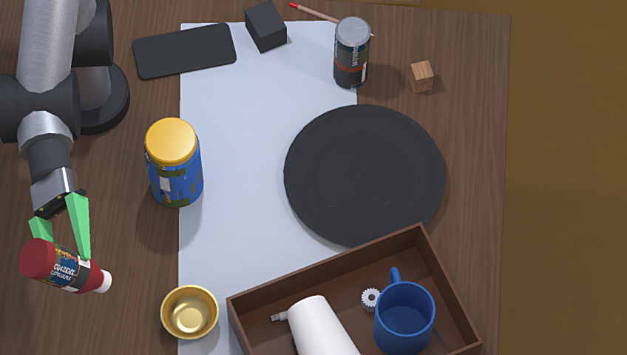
> What is the depth value of the block located at (265, 26)?
~2.40 m
> Judging from the image, how far is pixel (180, 58) from the block located at (265, 26)?
~0.14 m
> whats closer to the camera pixel (520, 308) or the gear located at (368, 296)
The gear located at (368, 296)
> 1 m — is the jar located at (174, 162) closer than that to the camera? (Y/N)
N
> Distance from camera to pixel (624, 126) minus distance to pixel (180, 58): what is it?
~1.00 m
> What distance separates the mug located at (403, 317) from the camera?
~2.22 m
> What's nearer the camera in this picture, pixel (623, 284) or pixel (221, 44)?
Pixel (221, 44)
